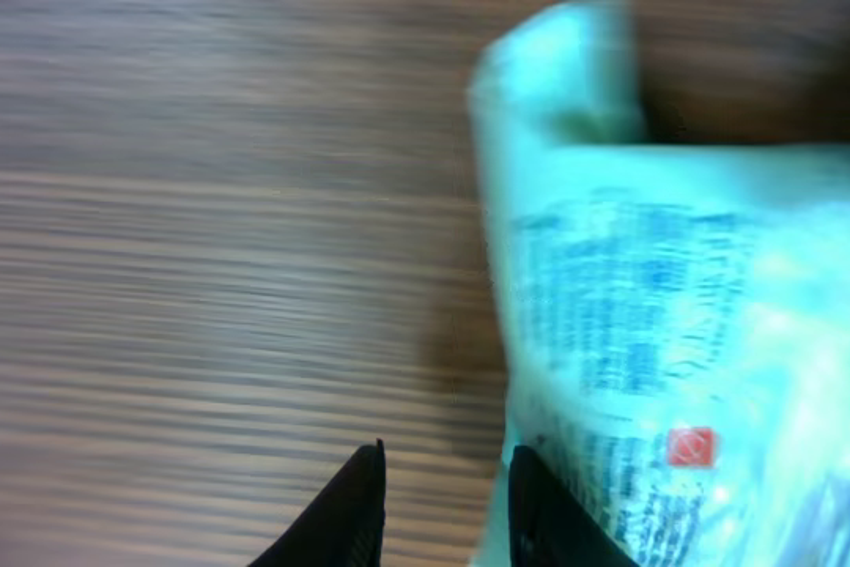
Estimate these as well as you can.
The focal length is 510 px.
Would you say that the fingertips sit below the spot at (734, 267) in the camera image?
yes
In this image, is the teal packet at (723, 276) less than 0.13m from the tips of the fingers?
yes
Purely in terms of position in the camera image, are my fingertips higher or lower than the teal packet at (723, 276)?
lower
